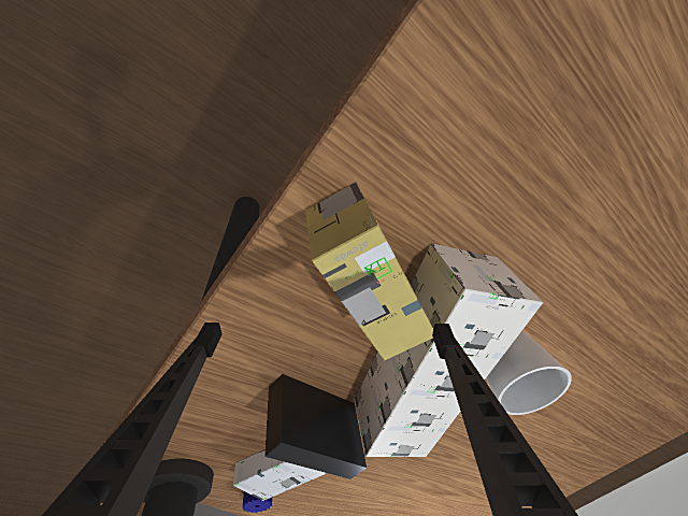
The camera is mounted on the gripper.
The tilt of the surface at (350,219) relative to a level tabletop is 90°.
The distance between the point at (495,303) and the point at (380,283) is 10.1 centimeters.
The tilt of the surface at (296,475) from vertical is 90°.
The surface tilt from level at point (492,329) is 0°.
